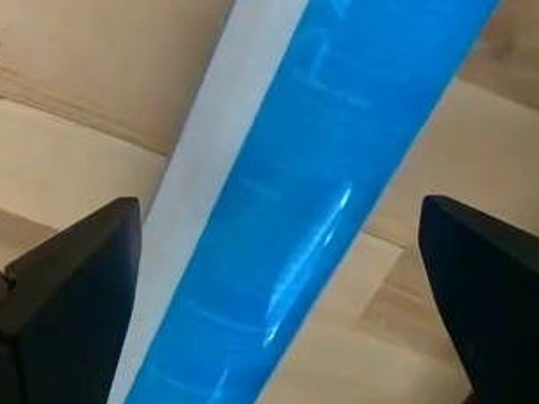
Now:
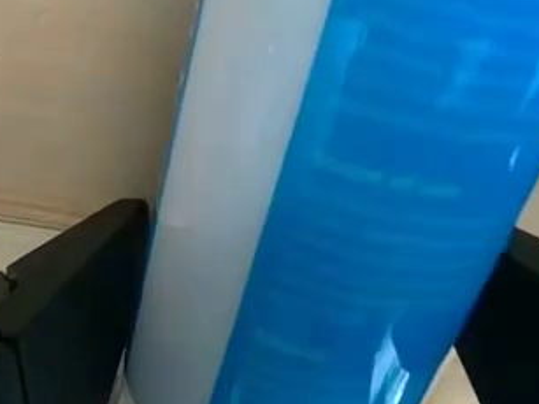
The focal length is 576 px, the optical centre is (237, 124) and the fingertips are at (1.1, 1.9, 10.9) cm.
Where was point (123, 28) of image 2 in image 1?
[176, 1]
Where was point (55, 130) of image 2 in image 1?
[116, 60]
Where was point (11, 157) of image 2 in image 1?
[82, 73]
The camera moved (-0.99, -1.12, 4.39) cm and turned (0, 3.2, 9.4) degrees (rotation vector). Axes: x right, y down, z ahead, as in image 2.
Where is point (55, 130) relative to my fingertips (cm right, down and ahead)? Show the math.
Match in image 1: (116, 60)
Lens distortion: small
Corrected for the turn = (116, 60) rotated by (0, -3.2, -9.4) degrees = (73, 83)
Shift in y = 83 - 130 = -47 px
Pixels from centre = 83 - 124 = -41 px
Depth = (focal length × move down - pixels from centre × move ahead) / shift = (576 × (-1.12) - (-41) × 4.39) / (-47) = (-645.12 - (-179.99)) / (-47) = -465.13 / (-47) = 9.9 cm
Right of the camera = (x - centre x) × depth / focal length = (55 - 237) × 9.9 / 576 = -3.1 cm
Down from the camera = (y - centre y) × depth / focal length = (130 - 124) × 9.9 / 576 = 0.1 cm
From the fingertips = (right, down, depth) - fingertips = (-3.1, 0.1, 9.9) - (1.1, 1.9, 10.9) = (-4.2, -1.8, -1.0) cm
Would closing now pinch that exact spot? no
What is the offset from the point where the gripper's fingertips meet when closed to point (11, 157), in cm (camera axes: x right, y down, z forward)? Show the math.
Match in image 1: (82, 73)
Lens distortion: small
Corrected for the turn = (82, 73) rotated by (0, -3.2, -9.4) degrees = (41, 101)
Shift in y = 101 - 157 = -56 px
Pixels from centre = 101 - 124 = -23 px
Depth = (focal length × move down - pixels from centre × move ahead) / shift = (576 × (-1.12) - (-23) × 4.39) / (-56) = (-645.12 - (-100.97)) / (-56) = -544.15 / (-56) = 9.7 cm
Right of the camera = (x - centre x) × depth / focal length = (11 - 237) × 9.7 / 576 = -3.8 cm
Down from the camera = (y - centre y) × depth / focal length = (157 - 124) × 9.7 / 576 = 0.6 cm
From the fingertips = (right, down, depth) - fingertips = (-3.8, 0.6, 9.7) - (1.1, 1.9, 10.9) = (-4.9, -1.3, -1.2) cm
Would closing now pinch that exact spot? maybe
